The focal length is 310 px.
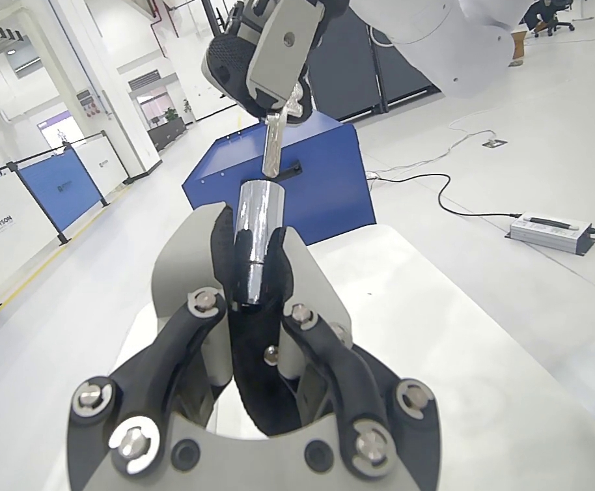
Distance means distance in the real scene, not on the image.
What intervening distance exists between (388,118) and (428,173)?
184.6 cm

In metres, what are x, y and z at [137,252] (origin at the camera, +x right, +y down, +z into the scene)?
(-1.453, 0.065, 2.672)

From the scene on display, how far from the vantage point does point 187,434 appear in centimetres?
6.1

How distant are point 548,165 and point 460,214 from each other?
2.159 feet

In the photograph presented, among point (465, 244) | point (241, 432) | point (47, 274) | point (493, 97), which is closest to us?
point (241, 432)

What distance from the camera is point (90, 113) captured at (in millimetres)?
5220

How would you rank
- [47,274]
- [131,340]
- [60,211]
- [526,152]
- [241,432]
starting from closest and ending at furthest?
[241,432]
[131,340]
[526,152]
[47,274]
[60,211]

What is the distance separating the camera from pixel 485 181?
1940mm

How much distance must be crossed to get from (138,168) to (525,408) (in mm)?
6692

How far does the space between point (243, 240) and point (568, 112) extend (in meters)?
3.175

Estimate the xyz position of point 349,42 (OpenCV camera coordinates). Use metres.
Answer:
(0.618, -2.360, 3.594)

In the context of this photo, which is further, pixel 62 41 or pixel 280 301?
pixel 62 41

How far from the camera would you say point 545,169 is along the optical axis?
1849 mm

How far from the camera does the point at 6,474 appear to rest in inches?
41.05

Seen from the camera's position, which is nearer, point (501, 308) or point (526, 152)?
point (501, 308)

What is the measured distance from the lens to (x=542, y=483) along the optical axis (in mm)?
266

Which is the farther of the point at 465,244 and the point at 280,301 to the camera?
the point at 465,244

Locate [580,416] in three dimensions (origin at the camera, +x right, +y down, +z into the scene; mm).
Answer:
(261, 157, 299)

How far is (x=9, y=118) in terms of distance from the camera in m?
4.961

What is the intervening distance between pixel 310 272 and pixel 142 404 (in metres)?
0.064

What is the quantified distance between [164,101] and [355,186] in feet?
25.713

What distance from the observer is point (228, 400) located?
1.389 feet

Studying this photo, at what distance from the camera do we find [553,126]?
89.26 inches
